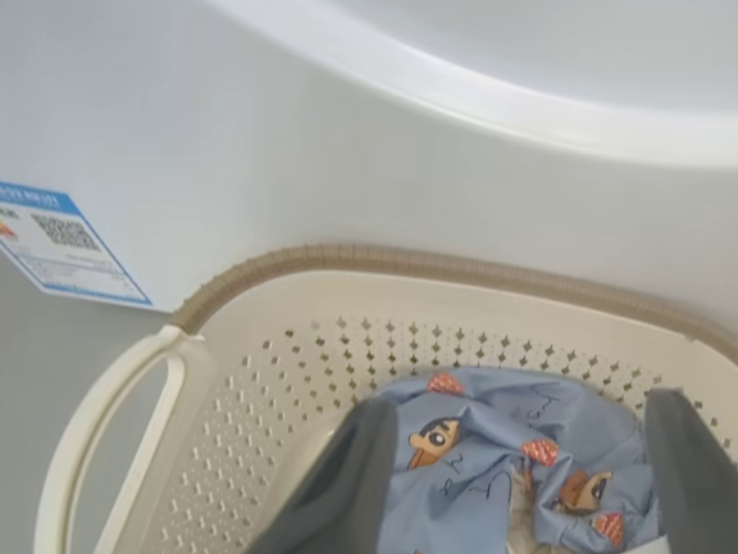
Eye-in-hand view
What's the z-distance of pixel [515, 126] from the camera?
~227 mm.

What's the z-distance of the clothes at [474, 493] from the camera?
~284 mm.

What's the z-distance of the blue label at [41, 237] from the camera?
~362 mm.

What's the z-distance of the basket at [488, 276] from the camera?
~296 mm.

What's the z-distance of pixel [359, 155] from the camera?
~251 mm.

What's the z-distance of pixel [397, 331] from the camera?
~334 mm.

